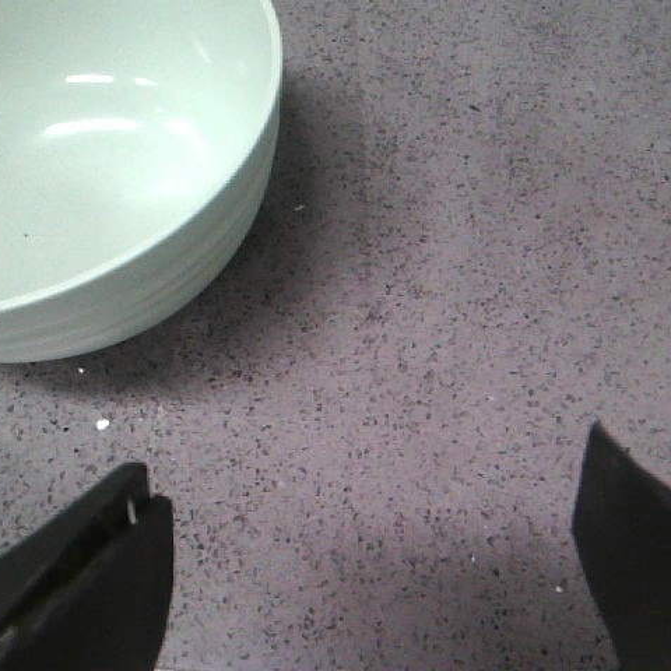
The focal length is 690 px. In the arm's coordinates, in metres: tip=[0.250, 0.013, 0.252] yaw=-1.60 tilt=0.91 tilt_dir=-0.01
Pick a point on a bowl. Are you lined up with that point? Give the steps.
Bowl: pixel (67, 155)
Going straight down, the gripper lands at: (386, 626)
Gap right in the picture ≈ -0.143 m
Gap up in the picture ≈ 0.205 m
Picture right, in the arm's axes = (cos(yaw), sin(yaw)) = (cos(-1.60), sin(-1.60)) = (-0.029, -1.000)
Picture up, in the arm's axes = (-sin(yaw), cos(yaw)) = (1.000, -0.029)
Move = gap right × picture right + gap up × picture up = -0.143 × (-0.029, -1.000) + 0.205 × (1.000, -0.029) = (0.209, 0.137) m
Goal = tip + move = (0.250, 0.013) + (0.209, 0.137) = (0.459, 0.150) m
Length of the move = √(0.209² + 0.137²) = 0.250 m
Lined up (within 0.02 m)? 0.250 ≥ 0.02, so no
